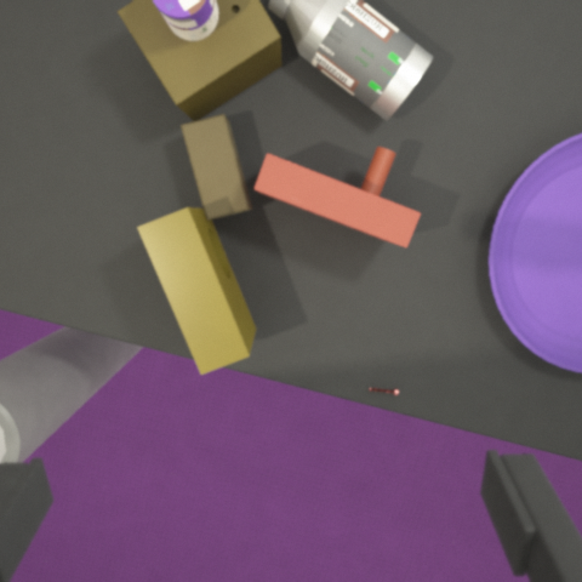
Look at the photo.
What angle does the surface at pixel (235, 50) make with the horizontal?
0°
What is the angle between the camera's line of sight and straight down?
9°
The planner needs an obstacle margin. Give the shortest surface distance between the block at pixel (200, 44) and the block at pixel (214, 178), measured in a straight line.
0.6 cm
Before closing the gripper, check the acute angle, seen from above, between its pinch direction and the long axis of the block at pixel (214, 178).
77°
